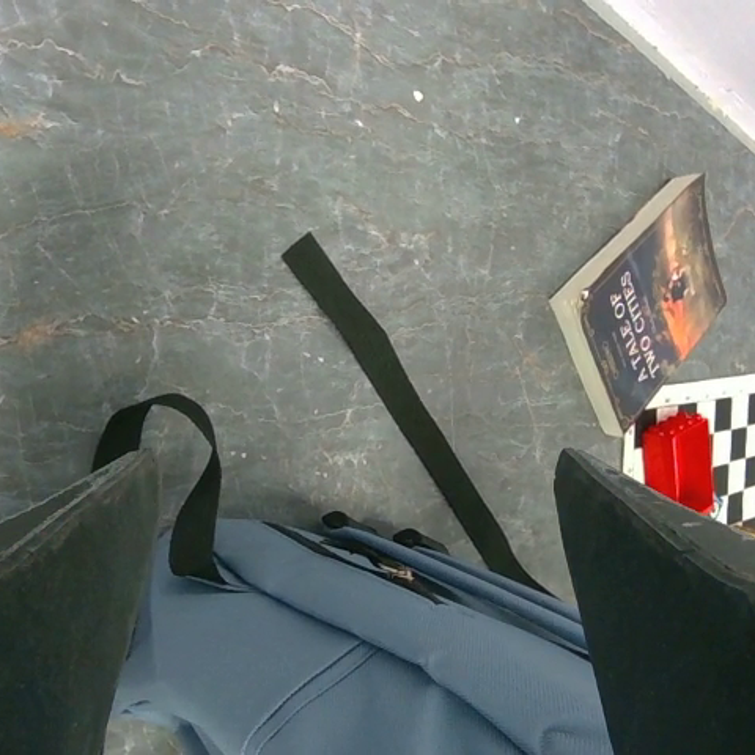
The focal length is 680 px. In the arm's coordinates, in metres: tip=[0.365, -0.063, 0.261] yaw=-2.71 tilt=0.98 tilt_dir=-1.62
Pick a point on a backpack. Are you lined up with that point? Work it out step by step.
Backpack: at (334, 640)
Spot straight below the gripper: (84, 395)
Gap right in the image ≈ 0.048 m
Gap up in the image ≈ -0.083 m
Image right, in the arm's axes = (cos(yaw), sin(yaw)) = (cos(-2.71), sin(-2.71)) = (-0.908, -0.418)
Image up, in the arm's axes = (-sin(yaw), cos(yaw)) = (0.418, -0.908)
Move = gap right * image right + gap up * image up = 0.048 * (-0.908, -0.418) + (-0.083) * (0.418, -0.908) = (-0.078, 0.055) m
New position = tip + move = (0.365, -0.063) + (-0.078, 0.055) = (0.287, -0.008) m
Distance to move = sqrt((-0.078)^2 + 0.055^2) = 0.095 m
Lined up (within 0.02 m)? 0.095 >= 0.02, so no
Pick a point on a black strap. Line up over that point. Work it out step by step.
Black strap: at (307, 260)
Spot straight below the gripper: (84, 395)
Gap right in the image ≈ 0.133 m
Gap up in the image ≈ 0.079 m
Image right, in the arm's axes = (cos(yaw), sin(yaw)) = (cos(-2.71), sin(-2.71)) = (-0.908, -0.418)
Image up, in the arm's axes = (-sin(yaw), cos(yaw)) = (0.418, -0.908)
Move = gap right * image right + gap up * image up = 0.133 * (-0.908, -0.418) + 0.079 * (0.418, -0.908) = (-0.088, -0.127) m
New position = tip + move = (0.365, -0.063) + (-0.088, -0.127) = (0.277, -0.190) m
Distance to move = sqrt((-0.088)^2 + (-0.127)^2) = 0.155 m
Lined up before moving (within 0.02 m)? 0.155 >= 0.02, so no
